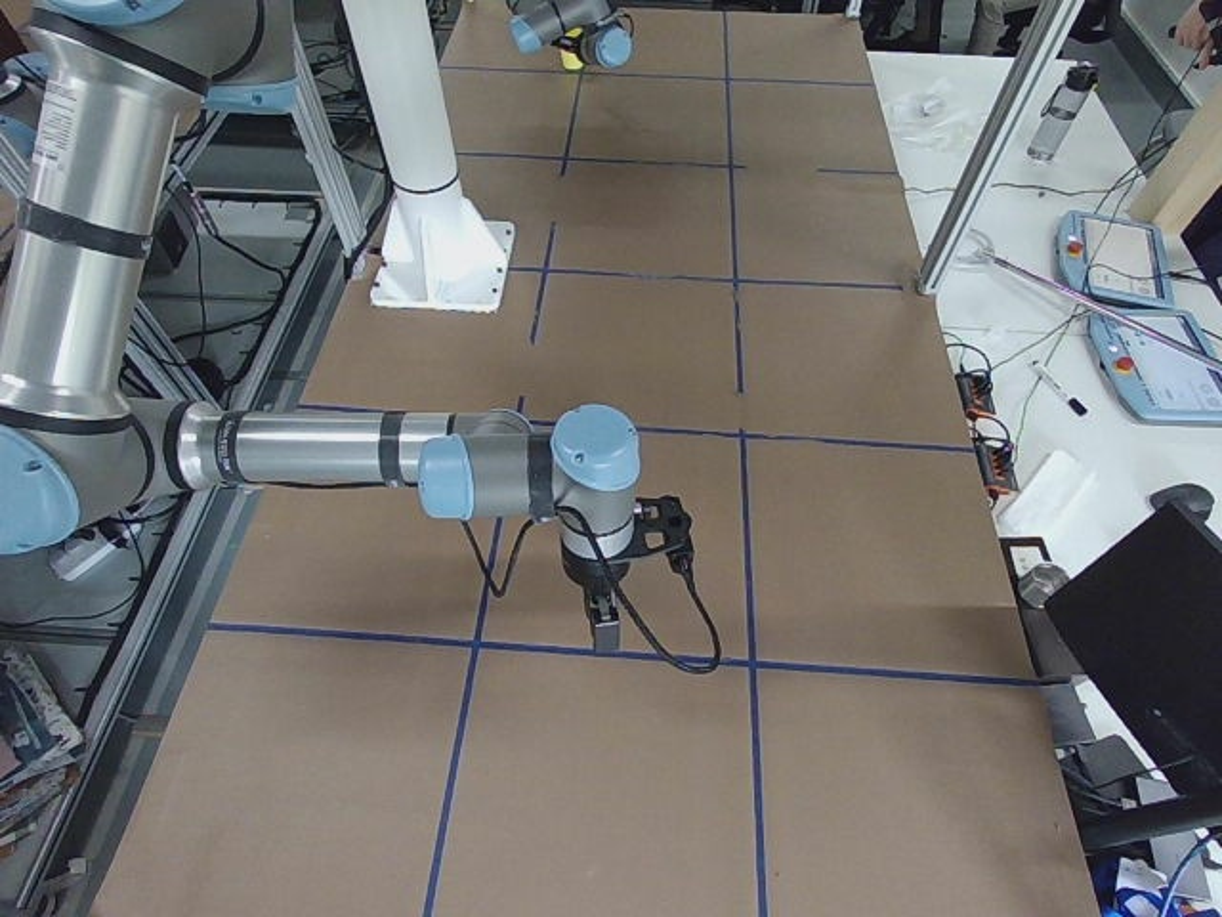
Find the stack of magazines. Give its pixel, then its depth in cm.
(42, 744), 152.7 cm
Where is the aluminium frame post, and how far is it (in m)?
(1039, 62), 1.045 m
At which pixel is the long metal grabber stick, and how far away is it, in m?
(980, 247), 1.689 m
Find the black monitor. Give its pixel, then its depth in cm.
(1142, 618), 82.6 cm
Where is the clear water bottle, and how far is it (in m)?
(1066, 100), 1.808 m
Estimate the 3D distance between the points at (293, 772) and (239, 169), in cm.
302.6
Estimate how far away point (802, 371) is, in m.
1.325
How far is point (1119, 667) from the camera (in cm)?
89.4
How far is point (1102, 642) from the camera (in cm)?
89.9
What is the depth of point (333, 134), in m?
1.265
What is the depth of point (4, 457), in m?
0.545
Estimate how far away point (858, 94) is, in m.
1.893
